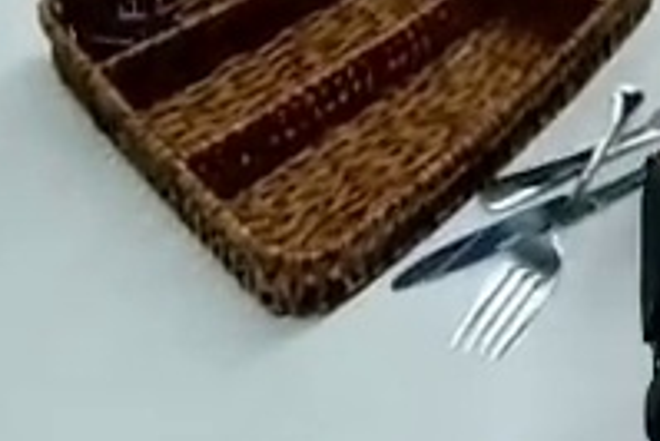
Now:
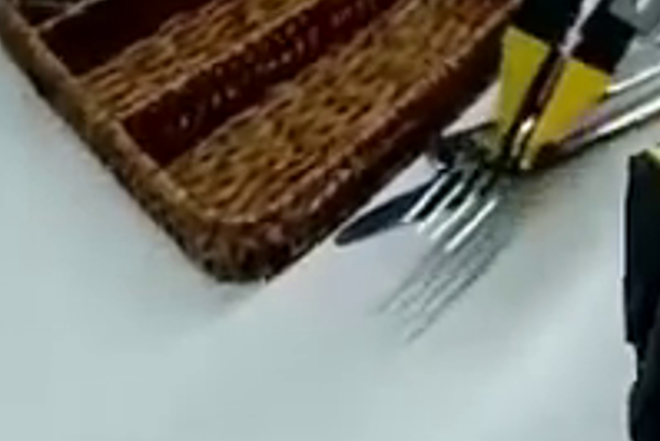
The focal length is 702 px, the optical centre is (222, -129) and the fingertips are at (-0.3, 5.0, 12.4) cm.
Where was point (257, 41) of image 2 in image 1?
[316, 84]
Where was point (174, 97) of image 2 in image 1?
[236, 138]
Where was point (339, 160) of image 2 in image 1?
[397, 201]
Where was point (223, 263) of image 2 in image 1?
[282, 298]
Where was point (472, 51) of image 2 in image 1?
[524, 95]
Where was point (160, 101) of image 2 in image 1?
[224, 141]
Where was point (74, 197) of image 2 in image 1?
[135, 231]
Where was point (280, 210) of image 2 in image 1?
[340, 248]
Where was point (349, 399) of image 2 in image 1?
[404, 432]
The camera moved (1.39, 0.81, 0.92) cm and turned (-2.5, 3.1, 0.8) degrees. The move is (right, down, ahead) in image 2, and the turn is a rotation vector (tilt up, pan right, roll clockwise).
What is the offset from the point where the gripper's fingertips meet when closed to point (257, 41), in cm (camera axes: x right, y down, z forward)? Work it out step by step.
Match in image 1: (316, 84)
Lens distortion: too large to triangulate
Estimated depth ≈ 35.0 cm
Right of the camera = (x − centre x) × depth ÷ focal length = (257 − 222) × 35.0 ÷ 702 = 1.7 cm
Down from the camera = (y − centre y) × depth ÷ focal length = (41 − (-129)) × 35.0 ÷ 702 = 8.5 cm
Offset = (right, down, depth) − fingertips = (1.7, 8.5, 35.0) − (-0.3, 5.0, 12.4) = (2.0, 3.5, 22.6) cm
Between the fingers? no
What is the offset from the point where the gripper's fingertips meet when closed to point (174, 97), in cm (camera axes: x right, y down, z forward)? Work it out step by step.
Match in image 1: (236, 138)
Lens distortion: too large to triangulate
Estimated depth ≈ 32.3 cm
Right of the camera ≈ -2.3 cm
Down from the camera ≈ 10.8 cm
Offset = (right, down, depth) − fingertips = (-2.3, 10.8, 32.3) − (-0.3, 5.0, 12.4) = (-2.0, 5.8, 19.9) cm
Between the fingers? no
